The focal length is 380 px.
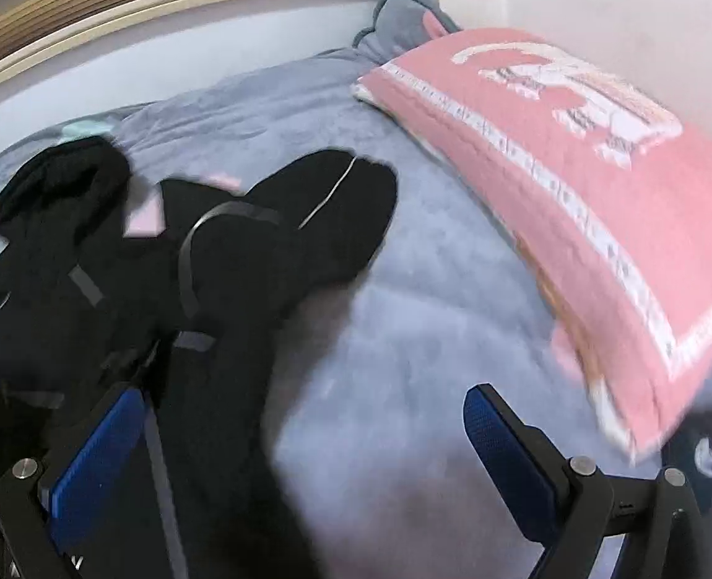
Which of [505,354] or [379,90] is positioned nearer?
[505,354]

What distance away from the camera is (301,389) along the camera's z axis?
0.915 feet

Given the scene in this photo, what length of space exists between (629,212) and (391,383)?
0.833 ft

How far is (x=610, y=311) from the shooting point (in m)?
0.246

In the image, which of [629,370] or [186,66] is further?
[186,66]

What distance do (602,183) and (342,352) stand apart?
0.279 m

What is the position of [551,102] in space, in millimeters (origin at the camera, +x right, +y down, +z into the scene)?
(228, -206, 354)

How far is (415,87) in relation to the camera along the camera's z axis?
1.651 ft

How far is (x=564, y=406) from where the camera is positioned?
0.807 feet

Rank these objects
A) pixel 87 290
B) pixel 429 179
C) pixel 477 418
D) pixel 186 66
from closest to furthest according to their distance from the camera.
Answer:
pixel 477 418 < pixel 87 290 < pixel 429 179 < pixel 186 66

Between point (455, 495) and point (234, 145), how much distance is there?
56.8 centimetres

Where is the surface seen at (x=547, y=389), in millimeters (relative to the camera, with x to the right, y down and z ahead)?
(147, 75, 257)

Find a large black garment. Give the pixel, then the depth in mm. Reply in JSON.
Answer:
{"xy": [160, 298], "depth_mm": 312}

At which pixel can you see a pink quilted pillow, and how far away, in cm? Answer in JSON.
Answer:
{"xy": [587, 186], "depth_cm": 29.2}

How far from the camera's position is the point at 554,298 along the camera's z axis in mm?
292

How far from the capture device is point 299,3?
0.706m

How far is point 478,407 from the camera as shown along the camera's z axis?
0.361 feet

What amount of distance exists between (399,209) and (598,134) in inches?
9.47

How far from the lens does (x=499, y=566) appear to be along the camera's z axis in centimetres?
18.3

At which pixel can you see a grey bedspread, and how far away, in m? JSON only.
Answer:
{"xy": [433, 329], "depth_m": 0.306}
